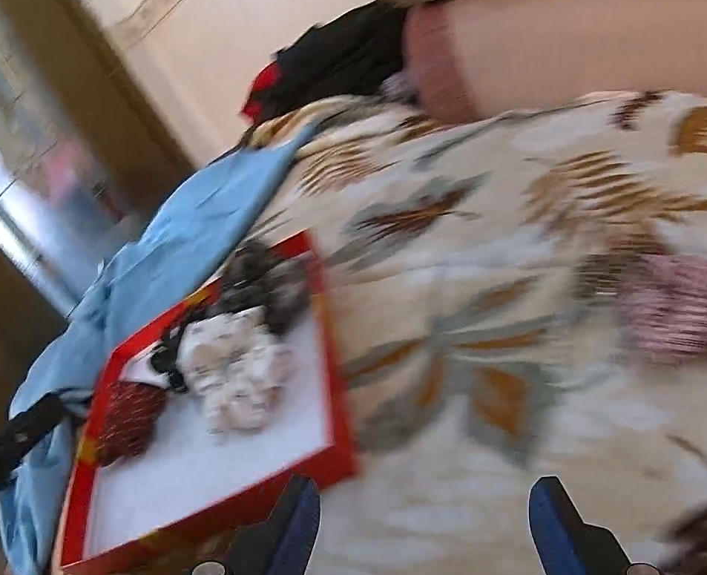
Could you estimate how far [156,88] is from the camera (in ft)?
3.94

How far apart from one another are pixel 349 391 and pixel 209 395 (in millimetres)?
97

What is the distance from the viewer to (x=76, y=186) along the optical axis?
1053 mm

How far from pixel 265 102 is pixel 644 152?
79.3 cm

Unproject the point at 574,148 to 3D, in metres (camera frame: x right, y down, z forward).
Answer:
(0.201, -0.140, 0.383)

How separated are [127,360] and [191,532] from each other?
11.53 inches

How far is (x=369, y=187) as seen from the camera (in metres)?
0.52

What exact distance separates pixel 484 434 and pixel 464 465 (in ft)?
0.07

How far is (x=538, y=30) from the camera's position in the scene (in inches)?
19.02

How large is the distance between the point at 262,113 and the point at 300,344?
71.1cm

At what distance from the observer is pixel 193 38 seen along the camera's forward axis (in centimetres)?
108.0

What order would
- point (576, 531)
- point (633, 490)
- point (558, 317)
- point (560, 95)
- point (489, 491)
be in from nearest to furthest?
point (576, 531) → point (633, 490) → point (489, 491) → point (558, 317) → point (560, 95)

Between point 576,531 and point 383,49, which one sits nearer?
point 576,531

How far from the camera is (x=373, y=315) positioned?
1.081 feet

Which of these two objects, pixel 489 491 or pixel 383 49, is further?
pixel 383 49

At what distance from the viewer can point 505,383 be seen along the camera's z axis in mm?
231

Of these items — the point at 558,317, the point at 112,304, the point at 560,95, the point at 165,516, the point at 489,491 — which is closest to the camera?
the point at 489,491

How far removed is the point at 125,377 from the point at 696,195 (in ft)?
1.81

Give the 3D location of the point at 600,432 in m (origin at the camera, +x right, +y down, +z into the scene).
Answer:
(0.114, 0.065, 0.182)

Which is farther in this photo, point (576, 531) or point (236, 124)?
point (236, 124)

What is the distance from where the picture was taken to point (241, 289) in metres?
0.35

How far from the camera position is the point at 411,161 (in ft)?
1.71

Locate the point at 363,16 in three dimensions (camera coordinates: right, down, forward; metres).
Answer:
(-0.001, -0.509, 0.747)
